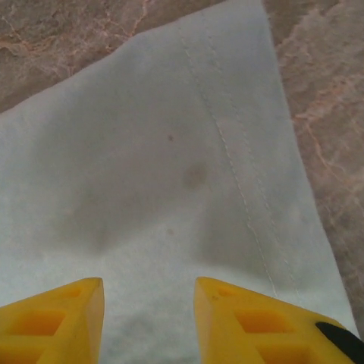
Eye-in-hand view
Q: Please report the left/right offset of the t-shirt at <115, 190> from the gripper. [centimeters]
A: 1.2 cm to the left
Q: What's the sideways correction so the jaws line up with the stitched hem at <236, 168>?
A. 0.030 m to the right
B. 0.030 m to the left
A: A
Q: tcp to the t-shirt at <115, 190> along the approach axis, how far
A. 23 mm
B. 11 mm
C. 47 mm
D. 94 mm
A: A
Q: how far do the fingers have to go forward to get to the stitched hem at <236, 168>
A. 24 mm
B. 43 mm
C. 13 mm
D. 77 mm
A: A
